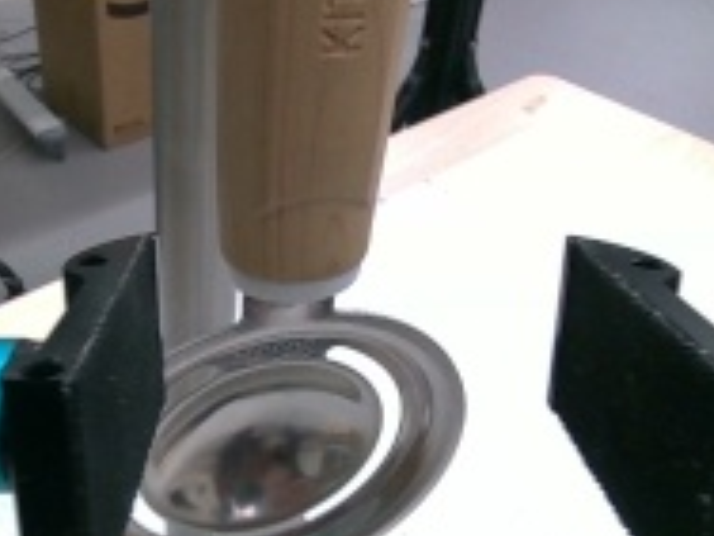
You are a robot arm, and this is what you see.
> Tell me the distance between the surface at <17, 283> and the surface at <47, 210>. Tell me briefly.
The distance separating the surface at <17, 283> and the surface at <47, 210> is roughly 0.27 m.
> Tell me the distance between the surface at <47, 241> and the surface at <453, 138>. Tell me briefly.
The distance separating the surface at <47, 241> and the surface at <453, 138> is roughly 1.07 m.
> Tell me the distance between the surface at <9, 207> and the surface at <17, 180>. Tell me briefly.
The distance separating the surface at <9, 207> and the surface at <17, 180> is roughly 0.11 m.
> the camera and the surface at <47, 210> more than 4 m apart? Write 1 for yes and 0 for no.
0
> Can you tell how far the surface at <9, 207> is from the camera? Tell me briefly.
The camera sees the surface at <9, 207> at a depth of 1.63 m.
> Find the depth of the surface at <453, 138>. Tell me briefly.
Along the camera's viewing axis, the surface at <453, 138> is 0.75 m out.
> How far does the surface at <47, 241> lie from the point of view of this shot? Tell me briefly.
The surface at <47, 241> sits 1.56 m from the camera.
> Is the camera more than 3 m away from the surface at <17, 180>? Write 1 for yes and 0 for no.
0
